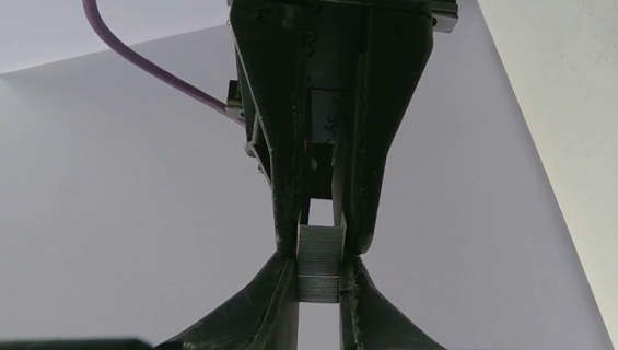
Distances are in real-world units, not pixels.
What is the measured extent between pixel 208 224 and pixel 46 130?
37.6cm

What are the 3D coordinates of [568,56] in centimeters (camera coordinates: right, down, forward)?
(31.4, -14.3, 56.0)

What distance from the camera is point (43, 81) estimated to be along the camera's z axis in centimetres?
94.0

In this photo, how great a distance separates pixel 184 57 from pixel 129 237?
34.6 cm

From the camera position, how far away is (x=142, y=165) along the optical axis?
0.818 m

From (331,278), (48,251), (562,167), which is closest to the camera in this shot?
(331,278)

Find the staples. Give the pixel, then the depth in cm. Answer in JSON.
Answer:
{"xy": [321, 261], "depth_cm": 12.7}

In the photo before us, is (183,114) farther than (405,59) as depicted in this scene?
Yes

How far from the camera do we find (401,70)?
15.0cm

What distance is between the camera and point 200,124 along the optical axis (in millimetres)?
837

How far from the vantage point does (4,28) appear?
0.906m

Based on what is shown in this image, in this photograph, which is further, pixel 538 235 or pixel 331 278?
pixel 538 235

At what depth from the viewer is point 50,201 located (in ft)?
2.678

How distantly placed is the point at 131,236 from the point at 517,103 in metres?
0.654

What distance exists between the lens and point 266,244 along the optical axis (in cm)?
72.0

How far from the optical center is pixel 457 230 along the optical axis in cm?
67.5

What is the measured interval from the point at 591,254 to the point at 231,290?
499 mm

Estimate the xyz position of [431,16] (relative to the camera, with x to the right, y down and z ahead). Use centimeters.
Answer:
(4.2, -5.4, 16.2)
